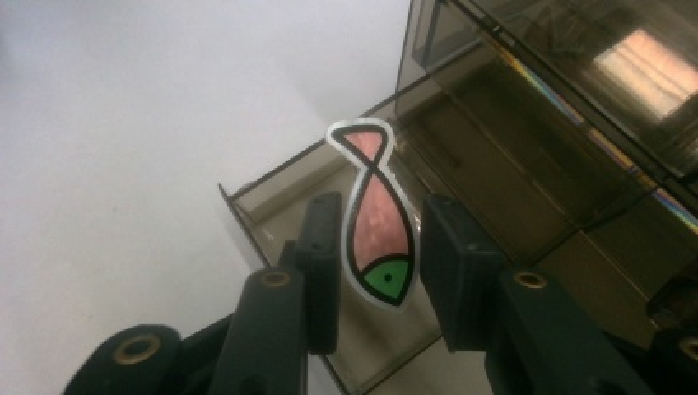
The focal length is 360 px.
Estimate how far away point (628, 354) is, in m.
0.060
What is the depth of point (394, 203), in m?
0.093
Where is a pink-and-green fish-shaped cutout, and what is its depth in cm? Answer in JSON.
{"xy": [379, 229], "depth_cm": 9.2}
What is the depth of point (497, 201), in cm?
14.4
